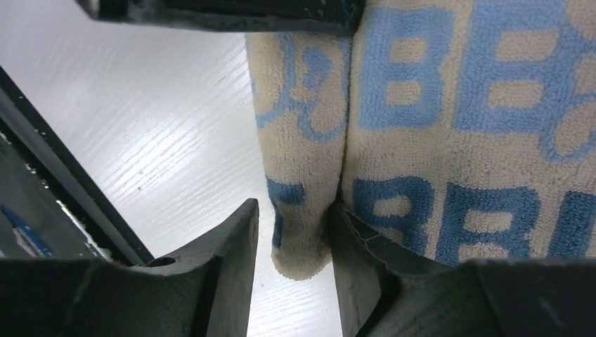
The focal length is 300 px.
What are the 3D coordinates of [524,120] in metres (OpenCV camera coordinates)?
(0.075, -0.016, 0.098)

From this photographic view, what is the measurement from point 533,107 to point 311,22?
76mm

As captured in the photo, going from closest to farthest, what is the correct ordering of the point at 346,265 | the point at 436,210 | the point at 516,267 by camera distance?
the point at 516,267, the point at 346,265, the point at 436,210

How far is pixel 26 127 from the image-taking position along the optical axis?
0.210m

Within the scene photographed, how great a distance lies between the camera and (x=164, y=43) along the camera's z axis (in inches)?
5.97

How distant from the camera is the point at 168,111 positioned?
16.6 centimetres

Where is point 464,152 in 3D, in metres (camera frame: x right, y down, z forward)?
(0.058, -0.006, 0.105)

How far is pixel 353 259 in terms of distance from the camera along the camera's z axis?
82mm

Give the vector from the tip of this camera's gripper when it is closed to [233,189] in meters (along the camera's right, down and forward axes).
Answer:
(-0.034, -0.005, 0.022)

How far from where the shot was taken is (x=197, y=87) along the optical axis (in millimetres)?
155

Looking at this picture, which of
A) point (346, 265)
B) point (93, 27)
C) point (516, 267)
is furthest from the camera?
point (93, 27)

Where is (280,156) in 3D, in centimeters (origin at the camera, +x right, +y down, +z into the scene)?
(-0.6, -0.5, 11.6)

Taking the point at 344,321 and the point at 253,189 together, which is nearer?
the point at 344,321

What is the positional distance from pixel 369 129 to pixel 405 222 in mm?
41

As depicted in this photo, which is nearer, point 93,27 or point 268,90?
point 268,90

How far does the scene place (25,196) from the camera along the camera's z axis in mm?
235

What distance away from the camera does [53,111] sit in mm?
195

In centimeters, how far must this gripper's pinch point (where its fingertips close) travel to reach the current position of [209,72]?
7.7

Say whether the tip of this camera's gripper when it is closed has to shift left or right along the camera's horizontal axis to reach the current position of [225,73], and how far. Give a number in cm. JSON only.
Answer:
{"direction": "left", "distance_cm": 3.3}

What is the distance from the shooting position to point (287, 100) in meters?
0.107

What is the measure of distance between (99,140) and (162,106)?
2.33 inches

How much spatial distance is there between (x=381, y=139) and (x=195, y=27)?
7.5cm

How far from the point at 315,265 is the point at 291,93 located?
0.077m

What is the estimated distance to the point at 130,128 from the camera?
0.179m

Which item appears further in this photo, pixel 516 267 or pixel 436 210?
pixel 436 210

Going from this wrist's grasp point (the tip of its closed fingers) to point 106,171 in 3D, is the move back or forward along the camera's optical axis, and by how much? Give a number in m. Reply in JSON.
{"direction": "forward", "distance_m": 0.050}

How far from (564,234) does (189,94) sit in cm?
17.1
